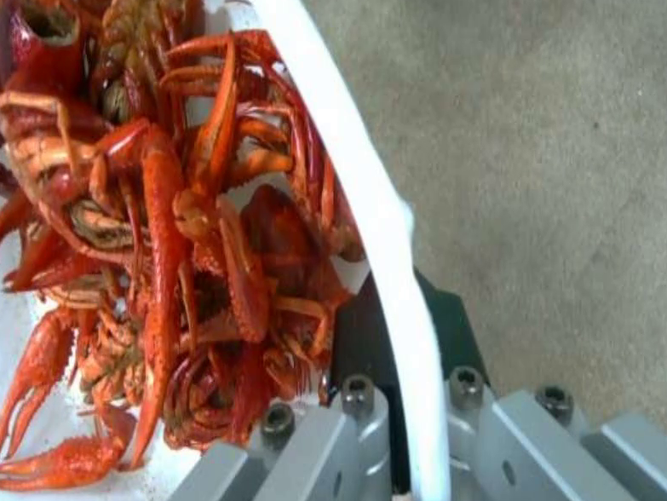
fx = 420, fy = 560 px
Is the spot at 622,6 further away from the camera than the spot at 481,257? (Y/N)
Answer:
N
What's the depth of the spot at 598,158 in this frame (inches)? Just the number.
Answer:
23.4
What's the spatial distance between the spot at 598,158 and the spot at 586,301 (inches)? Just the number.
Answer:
6.7
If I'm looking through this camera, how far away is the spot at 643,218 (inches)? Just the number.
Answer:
23.2
